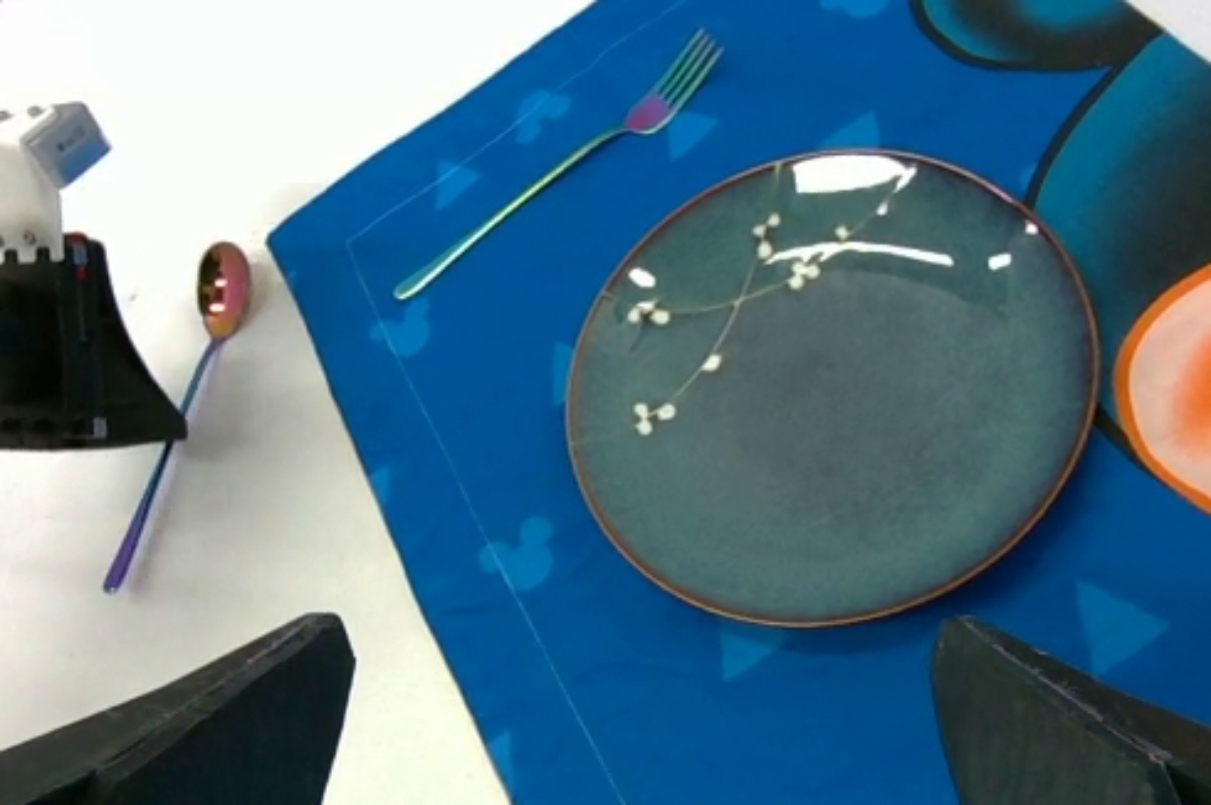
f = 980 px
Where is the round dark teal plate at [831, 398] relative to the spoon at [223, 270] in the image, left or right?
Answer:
Right.
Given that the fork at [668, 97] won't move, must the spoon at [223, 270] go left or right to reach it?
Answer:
Right.
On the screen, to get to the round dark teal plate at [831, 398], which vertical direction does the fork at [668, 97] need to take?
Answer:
Down.
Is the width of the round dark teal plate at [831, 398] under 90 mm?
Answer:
No.
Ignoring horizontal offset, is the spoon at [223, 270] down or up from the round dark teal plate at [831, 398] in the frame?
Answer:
Up.
